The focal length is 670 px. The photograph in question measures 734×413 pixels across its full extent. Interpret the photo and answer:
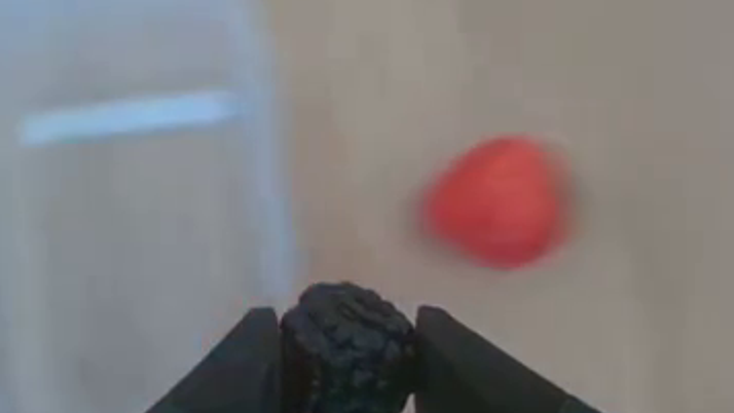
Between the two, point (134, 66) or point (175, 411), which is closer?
point (175, 411)

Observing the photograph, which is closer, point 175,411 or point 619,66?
point 175,411

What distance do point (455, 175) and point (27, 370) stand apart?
16.5cm

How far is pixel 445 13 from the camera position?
243mm

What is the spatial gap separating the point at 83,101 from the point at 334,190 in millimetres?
97

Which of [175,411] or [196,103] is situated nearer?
[175,411]

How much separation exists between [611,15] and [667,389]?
0.129 m

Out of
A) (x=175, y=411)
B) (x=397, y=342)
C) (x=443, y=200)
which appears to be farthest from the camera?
(x=443, y=200)

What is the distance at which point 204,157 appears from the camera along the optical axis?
0.776ft

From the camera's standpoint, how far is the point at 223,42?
240mm

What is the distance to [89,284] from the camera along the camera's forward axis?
0.760 ft

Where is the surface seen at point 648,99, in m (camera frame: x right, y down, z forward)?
(0.096, -0.036, 0.242)

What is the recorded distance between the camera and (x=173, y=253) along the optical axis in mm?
233

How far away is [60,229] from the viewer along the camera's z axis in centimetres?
23.3

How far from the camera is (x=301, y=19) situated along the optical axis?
24.1 centimetres

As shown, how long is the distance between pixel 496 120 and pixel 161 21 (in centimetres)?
12.4

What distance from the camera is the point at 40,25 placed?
23.8 cm

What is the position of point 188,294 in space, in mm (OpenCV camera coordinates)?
(-64, 31, 232)

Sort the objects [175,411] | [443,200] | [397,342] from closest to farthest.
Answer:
[175,411], [397,342], [443,200]

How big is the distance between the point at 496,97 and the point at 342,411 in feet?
0.558

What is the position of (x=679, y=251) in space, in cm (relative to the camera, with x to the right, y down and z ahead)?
(10.5, 1.6, 23.8)

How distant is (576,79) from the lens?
242mm

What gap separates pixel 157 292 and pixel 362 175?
8.4cm
